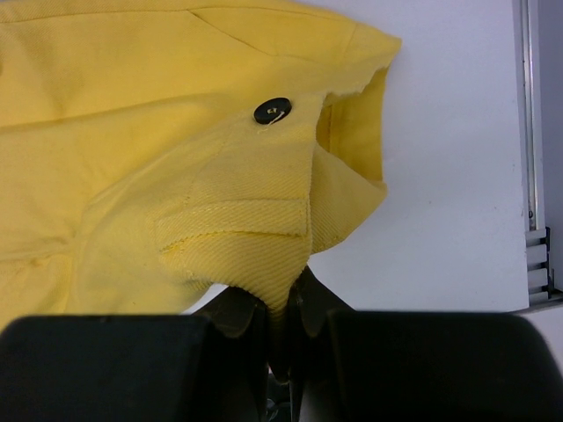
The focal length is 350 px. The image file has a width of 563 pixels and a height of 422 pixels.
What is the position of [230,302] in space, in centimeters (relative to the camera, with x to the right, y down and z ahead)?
(-1.2, 2.4, 8.7)

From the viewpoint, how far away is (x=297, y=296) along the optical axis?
9.2cm

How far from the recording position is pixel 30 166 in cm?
31.1

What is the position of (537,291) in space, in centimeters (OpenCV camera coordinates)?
(30.0, 9.5, 39.7)

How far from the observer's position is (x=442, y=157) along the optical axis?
35.3 cm

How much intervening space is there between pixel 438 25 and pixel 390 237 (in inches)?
8.40

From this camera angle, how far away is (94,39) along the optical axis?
0.298m

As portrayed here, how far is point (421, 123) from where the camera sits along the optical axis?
346 millimetres

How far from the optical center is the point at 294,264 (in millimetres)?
105

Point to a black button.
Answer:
(273, 111)

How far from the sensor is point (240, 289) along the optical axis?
97 millimetres

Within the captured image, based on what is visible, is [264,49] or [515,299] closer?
[264,49]

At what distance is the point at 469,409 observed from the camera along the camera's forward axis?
0.093 feet

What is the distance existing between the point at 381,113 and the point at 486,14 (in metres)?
0.138

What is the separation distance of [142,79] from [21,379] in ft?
1.072

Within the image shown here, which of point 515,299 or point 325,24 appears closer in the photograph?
point 325,24

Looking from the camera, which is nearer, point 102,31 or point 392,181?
point 102,31

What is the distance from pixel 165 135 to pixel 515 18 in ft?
1.171

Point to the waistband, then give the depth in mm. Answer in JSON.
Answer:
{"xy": [243, 251], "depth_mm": 106}
